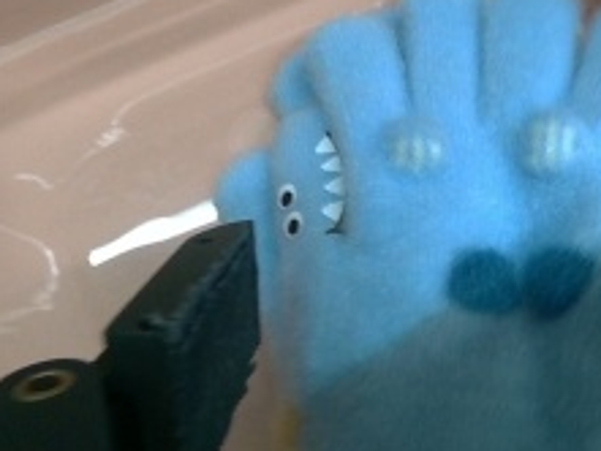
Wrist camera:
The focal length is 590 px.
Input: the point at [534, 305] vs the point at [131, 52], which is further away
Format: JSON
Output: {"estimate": "point at [131, 52]"}
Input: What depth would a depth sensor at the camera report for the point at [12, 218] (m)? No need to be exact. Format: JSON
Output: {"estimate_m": 0.15}
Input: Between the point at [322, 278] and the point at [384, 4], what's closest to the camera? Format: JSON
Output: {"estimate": "point at [322, 278]"}
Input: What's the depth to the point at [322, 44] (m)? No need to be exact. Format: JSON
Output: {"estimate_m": 0.11}
